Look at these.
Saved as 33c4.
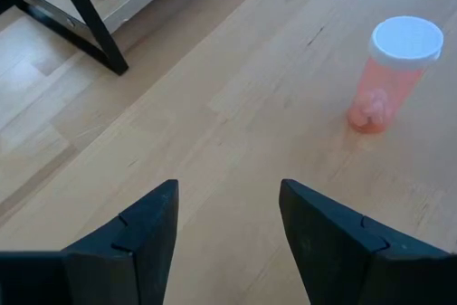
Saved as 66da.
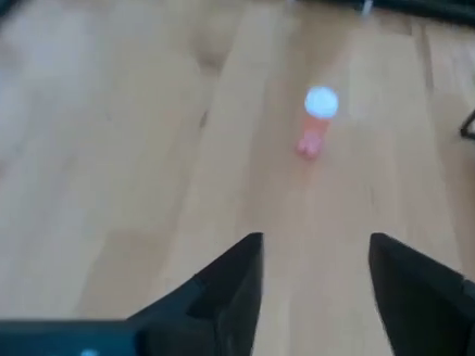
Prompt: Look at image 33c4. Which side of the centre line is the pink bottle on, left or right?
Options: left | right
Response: right

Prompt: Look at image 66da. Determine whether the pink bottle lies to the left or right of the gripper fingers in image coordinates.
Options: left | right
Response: right

